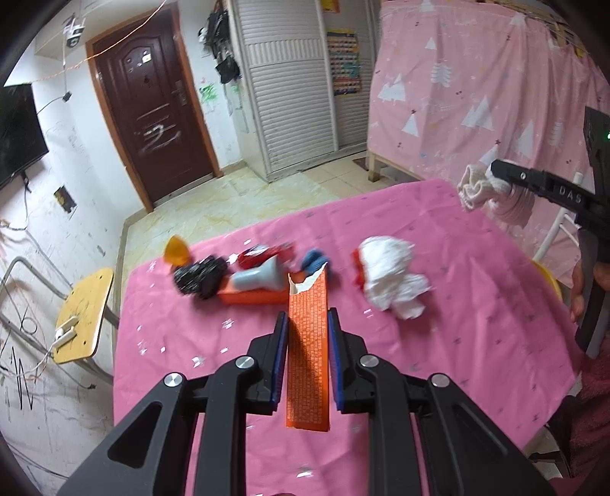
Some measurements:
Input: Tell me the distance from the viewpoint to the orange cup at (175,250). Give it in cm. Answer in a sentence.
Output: The depth of the orange cup at (175,250) is 28.4 centimeters.
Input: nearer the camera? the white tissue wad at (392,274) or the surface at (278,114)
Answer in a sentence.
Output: Out of the white tissue wad at (392,274) and the surface at (278,114), closest to the camera is the white tissue wad at (392,274).
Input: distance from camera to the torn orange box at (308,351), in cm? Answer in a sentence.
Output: The torn orange box at (308,351) sits 10.1 centimeters from the camera.
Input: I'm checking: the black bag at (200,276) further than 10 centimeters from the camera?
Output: Yes.
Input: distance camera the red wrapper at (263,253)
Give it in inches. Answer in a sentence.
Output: The distance from the camera to the red wrapper at (263,253) is 8.9 inches.
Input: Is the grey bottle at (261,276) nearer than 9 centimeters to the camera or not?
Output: No.
